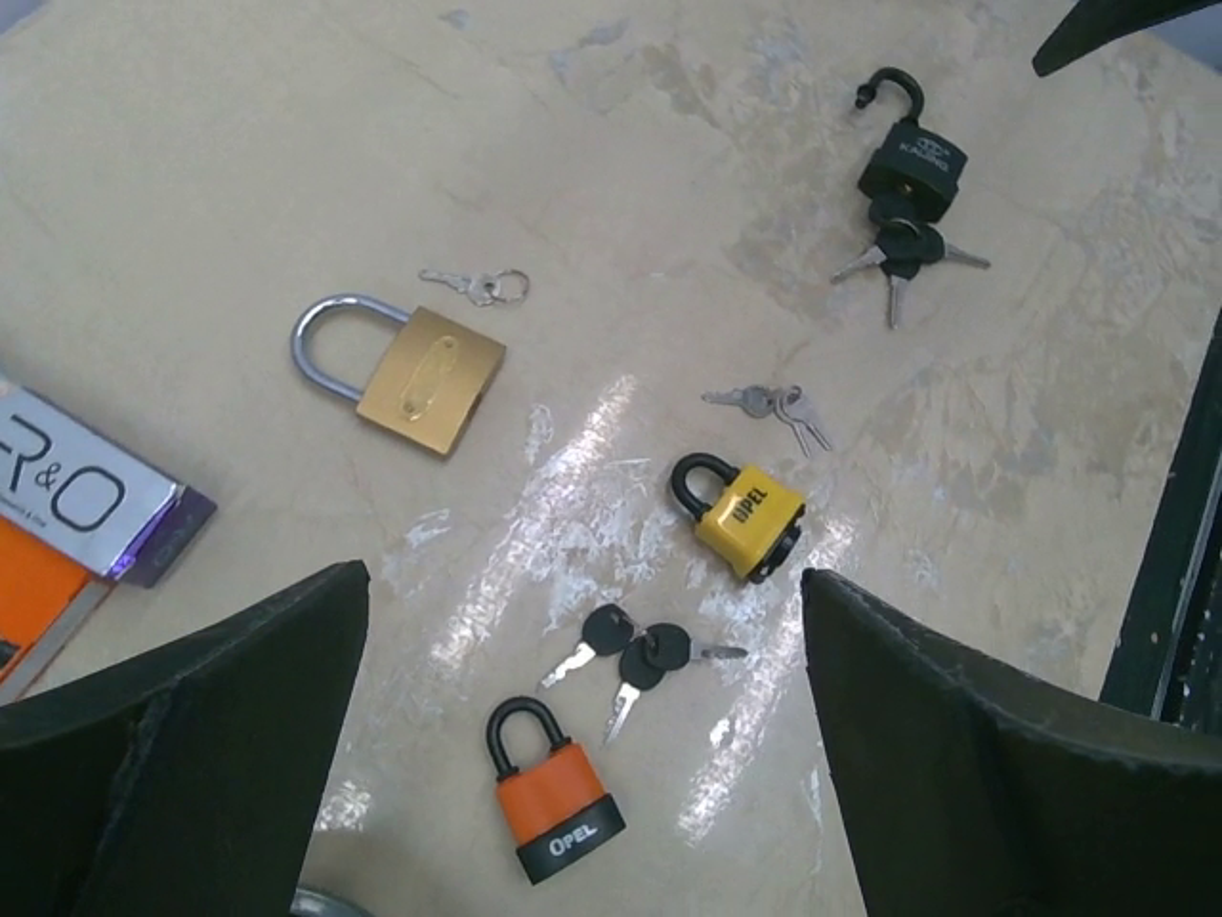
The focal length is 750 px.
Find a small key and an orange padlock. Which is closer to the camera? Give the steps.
Small key: at (474, 287), depth ≈ 40.5 cm
Orange padlock: at (550, 803), depth ≈ 31.2 cm
Depths: 31.2 < 40.5
Closer to the camera: orange padlock
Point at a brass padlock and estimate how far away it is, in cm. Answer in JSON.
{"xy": [411, 373], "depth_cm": 36.7}
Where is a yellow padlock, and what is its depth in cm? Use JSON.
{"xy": [745, 520], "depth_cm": 36.0}
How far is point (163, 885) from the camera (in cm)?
8.1
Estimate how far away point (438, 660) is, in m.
0.34
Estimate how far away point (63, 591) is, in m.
0.30
